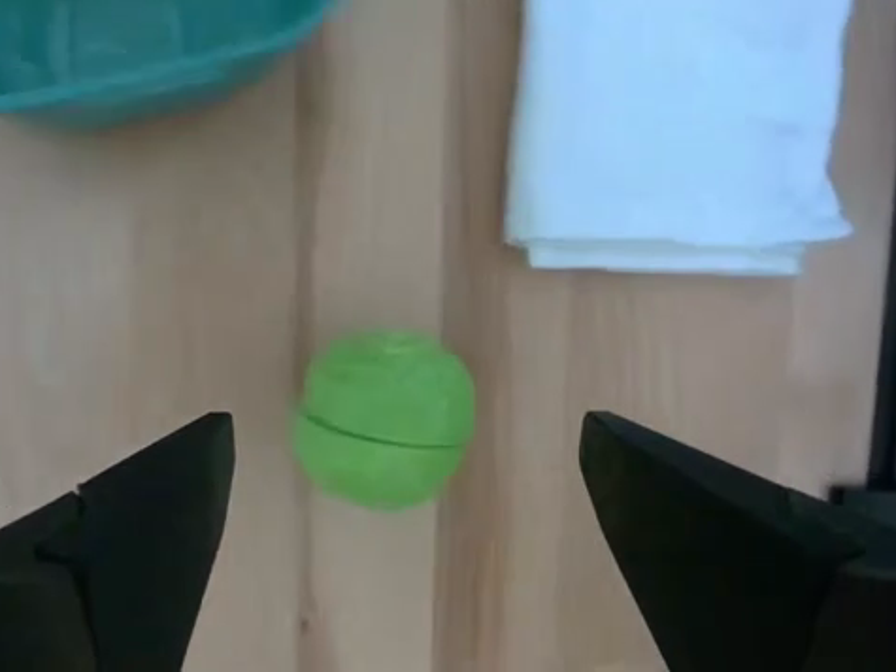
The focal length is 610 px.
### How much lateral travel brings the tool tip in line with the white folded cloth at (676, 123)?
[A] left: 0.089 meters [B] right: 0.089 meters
B

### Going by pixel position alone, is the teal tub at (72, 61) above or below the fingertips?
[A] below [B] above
B

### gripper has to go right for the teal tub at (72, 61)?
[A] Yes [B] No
B

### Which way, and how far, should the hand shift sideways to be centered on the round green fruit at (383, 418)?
left: 0.004 meters

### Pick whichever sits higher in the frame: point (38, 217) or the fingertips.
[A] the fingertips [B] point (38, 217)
B

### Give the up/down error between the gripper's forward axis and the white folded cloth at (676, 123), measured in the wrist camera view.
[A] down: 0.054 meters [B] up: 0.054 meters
B

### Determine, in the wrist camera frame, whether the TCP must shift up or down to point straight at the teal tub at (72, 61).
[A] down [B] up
B

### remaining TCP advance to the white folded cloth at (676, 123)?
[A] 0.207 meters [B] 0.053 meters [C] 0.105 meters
C

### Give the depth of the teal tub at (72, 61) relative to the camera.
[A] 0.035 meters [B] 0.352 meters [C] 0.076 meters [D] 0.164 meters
D

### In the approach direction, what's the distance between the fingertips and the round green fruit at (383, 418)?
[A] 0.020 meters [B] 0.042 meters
B

